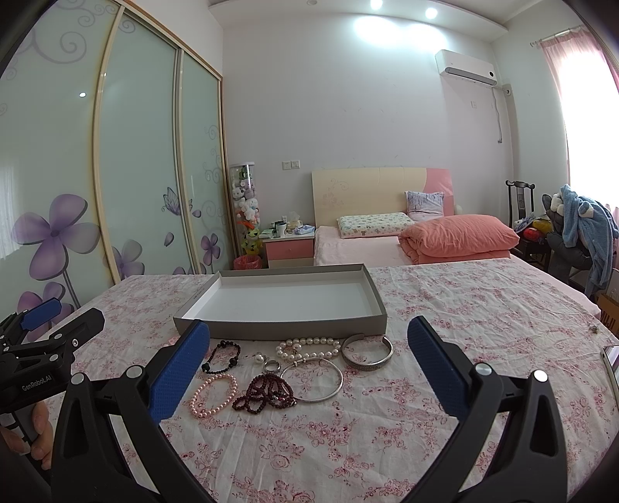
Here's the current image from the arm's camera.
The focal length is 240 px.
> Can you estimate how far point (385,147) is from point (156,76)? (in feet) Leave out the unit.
7.0
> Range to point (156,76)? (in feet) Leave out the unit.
3.4
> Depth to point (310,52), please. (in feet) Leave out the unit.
6.2
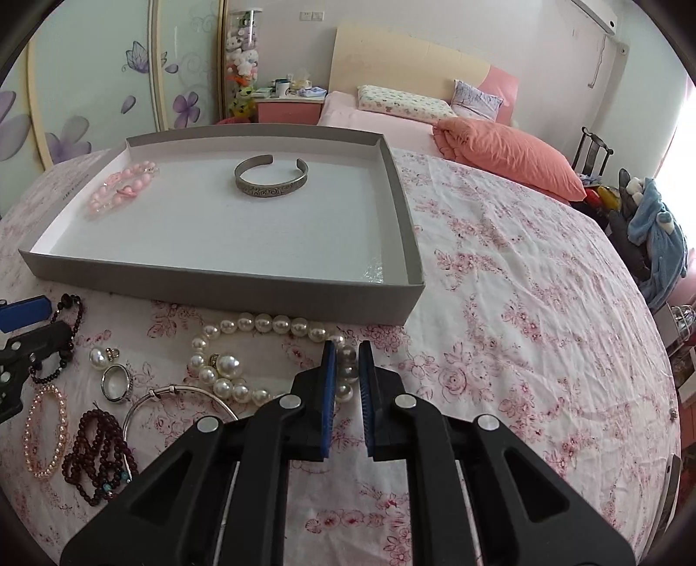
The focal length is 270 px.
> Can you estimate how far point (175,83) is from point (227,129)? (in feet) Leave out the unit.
5.1
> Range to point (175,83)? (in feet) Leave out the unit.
3.3
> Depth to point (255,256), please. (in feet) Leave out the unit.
0.5
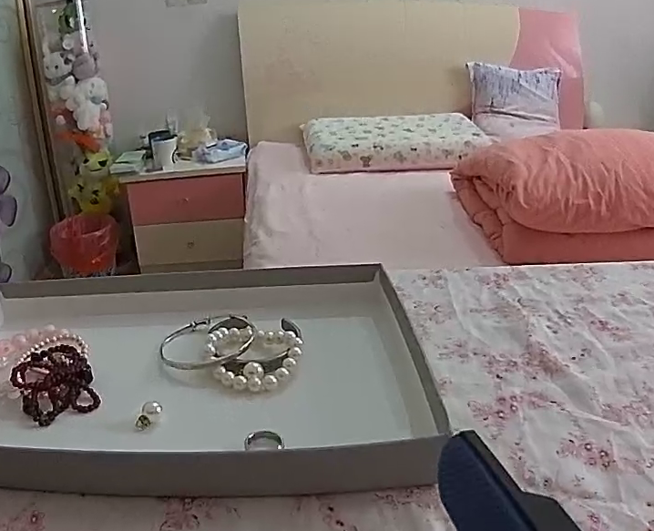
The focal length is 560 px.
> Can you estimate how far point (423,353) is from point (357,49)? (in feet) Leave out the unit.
6.6
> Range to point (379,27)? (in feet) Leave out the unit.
6.9
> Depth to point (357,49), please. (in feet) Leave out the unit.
7.0
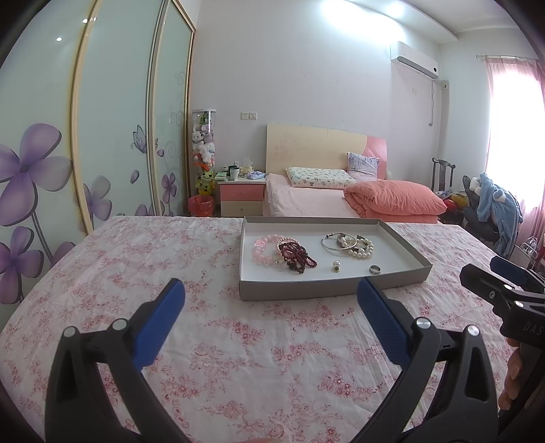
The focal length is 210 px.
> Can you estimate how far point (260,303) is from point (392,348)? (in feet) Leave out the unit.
0.7
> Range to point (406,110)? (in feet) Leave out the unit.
6.8
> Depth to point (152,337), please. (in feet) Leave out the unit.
0.2
